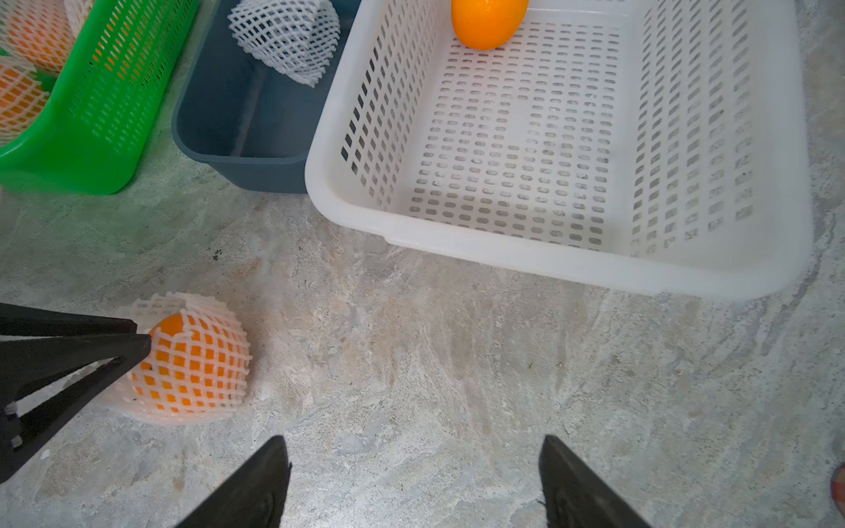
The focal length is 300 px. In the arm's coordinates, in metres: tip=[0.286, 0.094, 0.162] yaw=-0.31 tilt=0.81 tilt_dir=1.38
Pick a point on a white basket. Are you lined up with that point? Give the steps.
White basket: pixel (614, 136)
Spot straight below the gripper: (434, 414)
Error right in the picture ~ 0.172 m
Error up in the picture ~ 0.226 m
Picture right, in the arm's axes = (cos(yaw), sin(yaw)) = (cos(-0.31), sin(-0.31)) = (0.952, -0.305)
Picture up, in the arm's axes = (-sin(yaw), cos(yaw)) = (0.305, 0.952)
Move = error right * picture right + error up * picture up = 0.172 * (0.952, -0.305) + 0.226 * (0.305, 0.952) = (0.233, 0.163) m
Target = tip + move = (0.286, 0.094) + (0.233, 0.163) = (0.519, 0.257) m
Length of the move = sqrt(0.233**2 + 0.163**2) = 0.284 m
Lined up (within 0.02 m)? 0.284 >= 0.02, so no
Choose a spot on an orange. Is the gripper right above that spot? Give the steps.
Orange: pixel (485, 20)
Spot straight below the gripper: (434, 414)
Error right in the picture ~ 0.059 m
Error up in the picture ~ 0.332 m
Picture right, in the arm's axes = (cos(yaw), sin(yaw)) = (cos(-0.31), sin(-0.31)) = (0.952, -0.305)
Picture up, in the arm's axes = (-sin(yaw), cos(yaw)) = (0.305, 0.952)
Move = error right * picture right + error up * picture up = 0.059 * (0.952, -0.305) + 0.332 * (0.305, 0.952) = (0.157, 0.298) m
Target = tip + move = (0.286, 0.094) + (0.157, 0.298) = (0.443, 0.392) m
Length of the move = sqrt(0.157**2 + 0.298**2) = 0.337 m
Lined up (within 0.02 m)? 0.337 >= 0.02, so no
